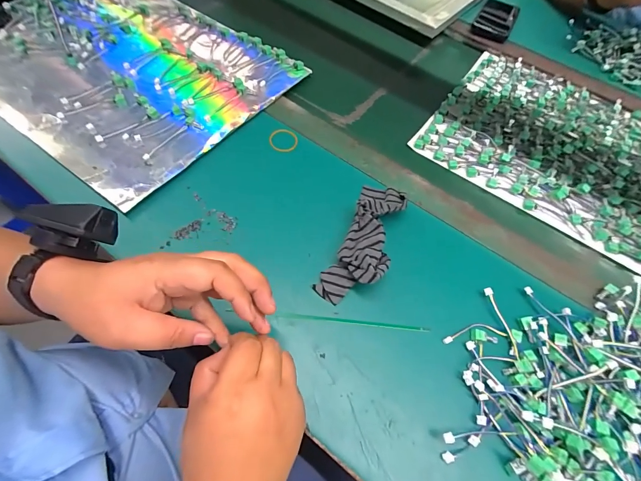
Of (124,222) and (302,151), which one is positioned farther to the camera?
(302,151)

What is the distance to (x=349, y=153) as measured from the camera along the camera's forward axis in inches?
18.87

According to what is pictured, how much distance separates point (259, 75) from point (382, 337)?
0.47 m

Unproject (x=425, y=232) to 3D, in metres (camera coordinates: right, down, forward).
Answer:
(0.138, -0.011, 0.424)

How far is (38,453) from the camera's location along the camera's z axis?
22.0cm

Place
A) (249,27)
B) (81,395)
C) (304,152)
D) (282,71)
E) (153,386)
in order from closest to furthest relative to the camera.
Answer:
(81,395) < (153,386) < (304,152) < (282,71) < (249,27)

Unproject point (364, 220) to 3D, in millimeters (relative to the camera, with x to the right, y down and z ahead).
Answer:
(53, -24, 386)

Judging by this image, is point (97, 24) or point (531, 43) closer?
point (97, 24)

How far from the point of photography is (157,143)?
46.0 centimetres

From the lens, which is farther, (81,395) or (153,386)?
(153,386)

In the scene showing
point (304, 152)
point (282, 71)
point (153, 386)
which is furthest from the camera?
point (282, 71)

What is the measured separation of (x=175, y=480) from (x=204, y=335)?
8.08 inches

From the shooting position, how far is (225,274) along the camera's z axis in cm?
22.4

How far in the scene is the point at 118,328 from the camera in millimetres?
209

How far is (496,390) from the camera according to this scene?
32.1cm

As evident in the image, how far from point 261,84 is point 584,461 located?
622mm

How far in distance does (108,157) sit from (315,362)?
0.39 meters

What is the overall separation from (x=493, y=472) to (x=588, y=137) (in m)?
0.53

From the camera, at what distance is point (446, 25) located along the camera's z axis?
25.98 inches

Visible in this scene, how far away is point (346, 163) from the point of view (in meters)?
0.47

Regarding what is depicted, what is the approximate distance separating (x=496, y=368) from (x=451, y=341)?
53 millimetres

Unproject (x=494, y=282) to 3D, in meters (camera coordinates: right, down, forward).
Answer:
(0.213, 0.052, 0.395)

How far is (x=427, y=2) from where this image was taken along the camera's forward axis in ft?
2.48
